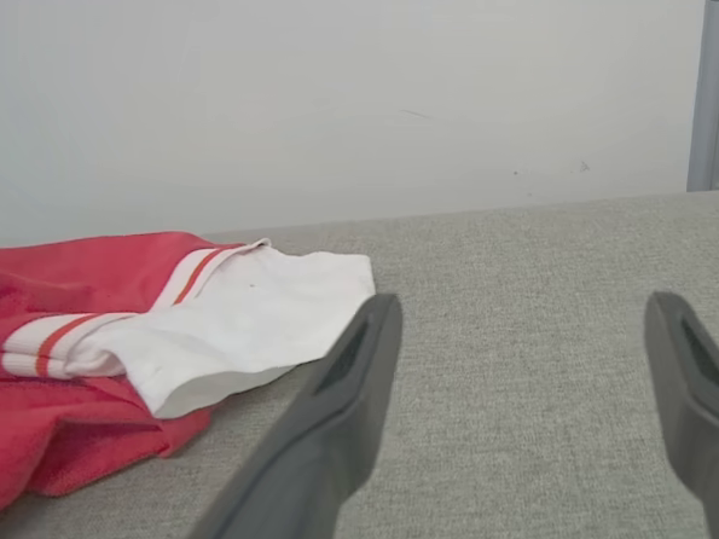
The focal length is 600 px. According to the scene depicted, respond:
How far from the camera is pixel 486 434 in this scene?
0.717 ft

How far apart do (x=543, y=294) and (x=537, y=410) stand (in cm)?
7.5

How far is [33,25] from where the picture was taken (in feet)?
1.592

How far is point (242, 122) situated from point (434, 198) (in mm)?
171

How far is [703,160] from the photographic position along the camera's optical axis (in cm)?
52.3

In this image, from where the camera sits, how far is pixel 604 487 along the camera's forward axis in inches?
7.48

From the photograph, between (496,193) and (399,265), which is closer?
(399,265)

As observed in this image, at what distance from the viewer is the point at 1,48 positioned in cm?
49.6

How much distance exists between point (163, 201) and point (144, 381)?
1.189ft

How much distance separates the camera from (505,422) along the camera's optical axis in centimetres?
22.0

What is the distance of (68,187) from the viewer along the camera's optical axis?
1.828ft

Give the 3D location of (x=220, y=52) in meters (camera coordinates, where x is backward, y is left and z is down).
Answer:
(-0.483, 0.106, -0.168)

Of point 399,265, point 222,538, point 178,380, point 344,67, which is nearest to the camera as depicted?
point 222,538

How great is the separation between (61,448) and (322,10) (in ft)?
1.141

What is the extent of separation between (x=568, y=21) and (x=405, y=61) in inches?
5.38

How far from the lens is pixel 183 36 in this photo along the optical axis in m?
0.480

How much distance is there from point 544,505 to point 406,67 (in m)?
0.373

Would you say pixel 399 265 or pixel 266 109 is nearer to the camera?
pixel 399 265

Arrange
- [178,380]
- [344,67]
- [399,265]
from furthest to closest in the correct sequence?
1. [344,67]
2. [399,265]
3. [178,380]

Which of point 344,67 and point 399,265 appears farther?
point 344,67

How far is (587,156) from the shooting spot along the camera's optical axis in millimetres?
504

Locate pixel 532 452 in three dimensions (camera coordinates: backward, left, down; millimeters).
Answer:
(-208, -60, 64)

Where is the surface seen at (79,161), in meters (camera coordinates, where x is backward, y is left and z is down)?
(-0.543, 0.223, -0.090)
